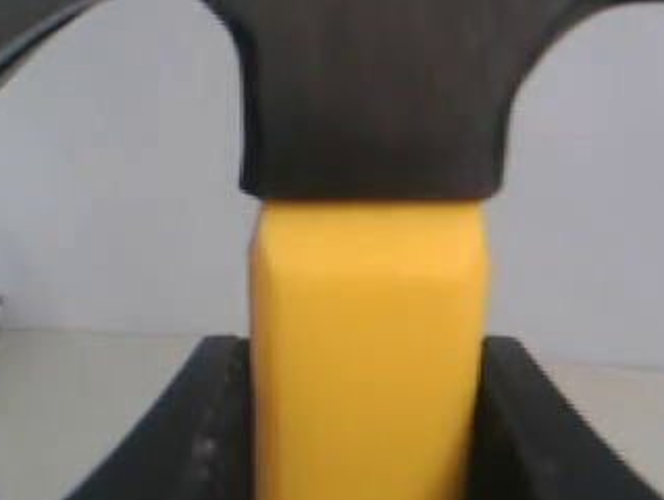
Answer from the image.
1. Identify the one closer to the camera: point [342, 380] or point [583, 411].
Pretty sure it's point [342, 380].
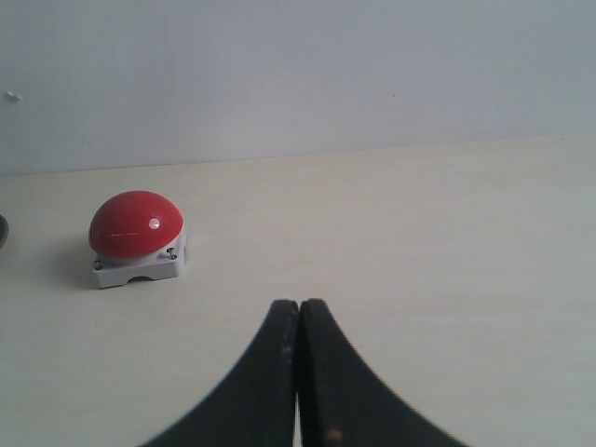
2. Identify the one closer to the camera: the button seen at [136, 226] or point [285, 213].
Pretty sure it's the button seen at [136, 226].
